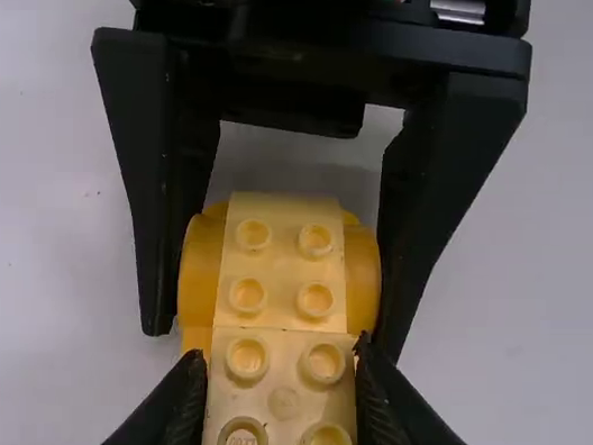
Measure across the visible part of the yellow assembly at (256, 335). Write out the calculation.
Real span: about 4.5 cm
Endpoints: (182, 335), (357, 335)
Span in the image = 357 - 182 = 175 px
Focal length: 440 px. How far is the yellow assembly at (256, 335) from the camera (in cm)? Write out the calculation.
Distance = focal length * real span / span in the image = 440 * 4.5 / 175 = 11.3 cm
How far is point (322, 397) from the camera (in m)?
0.092
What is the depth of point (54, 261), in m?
0.149
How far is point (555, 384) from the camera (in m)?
0.139
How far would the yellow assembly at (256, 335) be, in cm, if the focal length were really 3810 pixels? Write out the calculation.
Distance = focal length * real span / span in the image = 3810 * 4.5 / 175 = 98.0 cm
